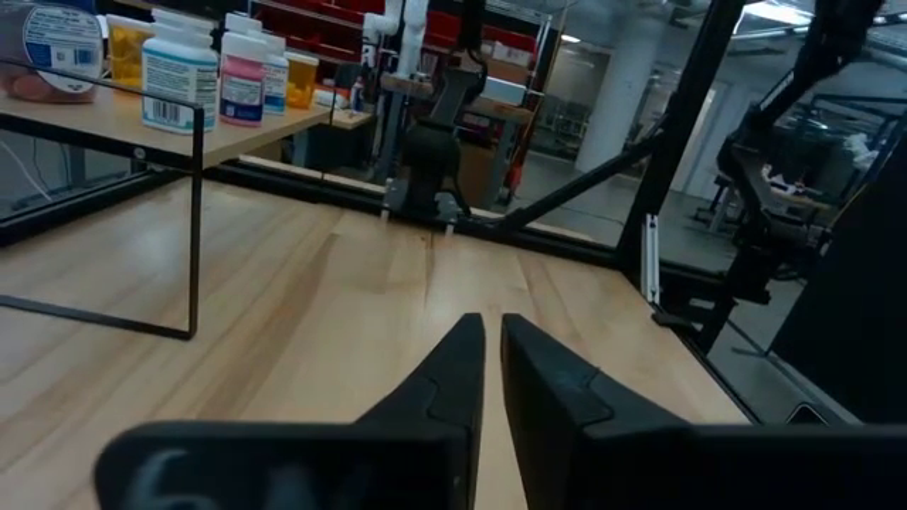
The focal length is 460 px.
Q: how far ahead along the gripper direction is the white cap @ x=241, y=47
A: 35.9cm
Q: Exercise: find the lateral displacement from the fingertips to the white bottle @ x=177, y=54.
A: 21.8cm left
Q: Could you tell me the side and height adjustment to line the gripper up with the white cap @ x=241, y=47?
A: 20.8cm left, then 9.5cm up
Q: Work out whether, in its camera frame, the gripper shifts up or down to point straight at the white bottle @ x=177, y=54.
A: up
